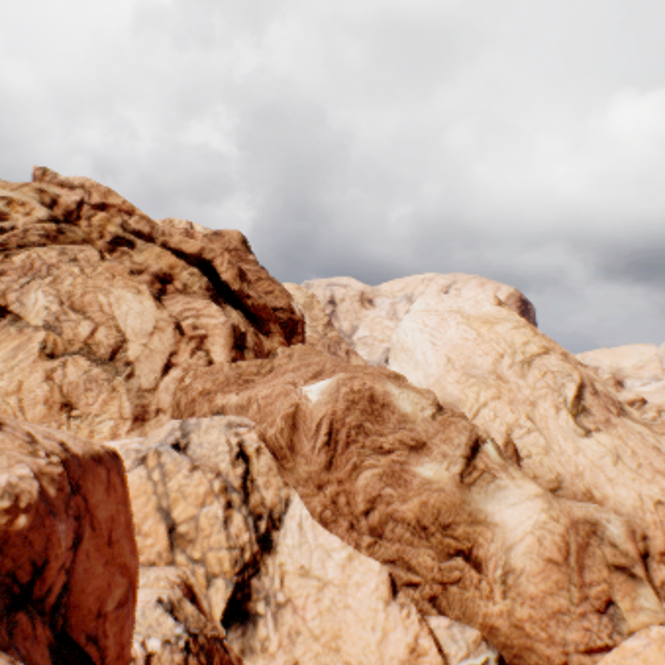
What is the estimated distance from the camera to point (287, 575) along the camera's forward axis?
2766 cm

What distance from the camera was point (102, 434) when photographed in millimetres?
34761

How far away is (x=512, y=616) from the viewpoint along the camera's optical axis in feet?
90.9

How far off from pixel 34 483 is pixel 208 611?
2027cm

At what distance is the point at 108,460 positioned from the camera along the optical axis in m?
11.1

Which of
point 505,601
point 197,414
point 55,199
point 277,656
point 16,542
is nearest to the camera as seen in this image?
point 16,542

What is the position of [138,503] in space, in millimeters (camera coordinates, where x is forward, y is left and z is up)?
(27911, 8704, -7470)

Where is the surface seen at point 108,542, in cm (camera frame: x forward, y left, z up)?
(1027, 367, -338)

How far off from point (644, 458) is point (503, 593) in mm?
13571

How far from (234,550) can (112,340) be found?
17344mm

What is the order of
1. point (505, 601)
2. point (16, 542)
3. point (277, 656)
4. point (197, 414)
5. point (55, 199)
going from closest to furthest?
point (16, 542) → point (277, 656) → point (505, 601) → point (197, 414) → point (55, 199)

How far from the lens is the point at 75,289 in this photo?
38.8 metres

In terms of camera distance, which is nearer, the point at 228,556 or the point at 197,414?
the point at 228,556

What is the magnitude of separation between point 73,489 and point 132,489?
20.3 meters

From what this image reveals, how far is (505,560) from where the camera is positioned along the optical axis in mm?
28147

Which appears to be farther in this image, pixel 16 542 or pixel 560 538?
pixel 560 538

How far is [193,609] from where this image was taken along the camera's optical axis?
769 inches

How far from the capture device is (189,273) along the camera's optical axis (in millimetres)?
47299

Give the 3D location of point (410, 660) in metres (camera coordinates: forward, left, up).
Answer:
(25.52, -2.85, -12.44)

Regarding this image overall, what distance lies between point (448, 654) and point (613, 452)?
15.2 m

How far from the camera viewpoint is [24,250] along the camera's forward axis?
3928cm

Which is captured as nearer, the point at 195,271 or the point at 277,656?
the point at 277,656

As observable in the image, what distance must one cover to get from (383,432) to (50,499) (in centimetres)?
2348
